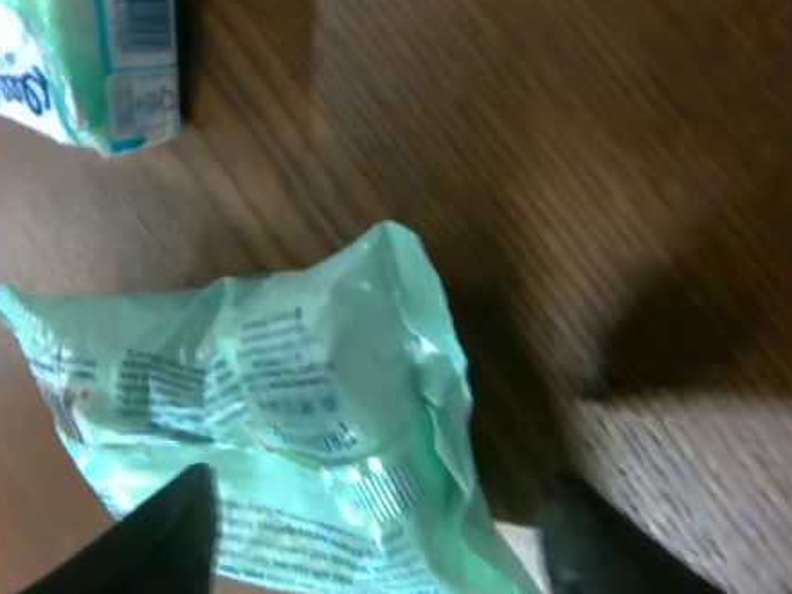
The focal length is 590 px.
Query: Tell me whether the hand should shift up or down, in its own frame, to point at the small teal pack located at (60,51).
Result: Move the gripper up.
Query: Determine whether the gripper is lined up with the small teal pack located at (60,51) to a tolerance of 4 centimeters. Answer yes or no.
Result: No
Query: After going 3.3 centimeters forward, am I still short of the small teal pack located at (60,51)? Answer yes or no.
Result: Yes
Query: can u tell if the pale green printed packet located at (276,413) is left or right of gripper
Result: Going by the photo, left.
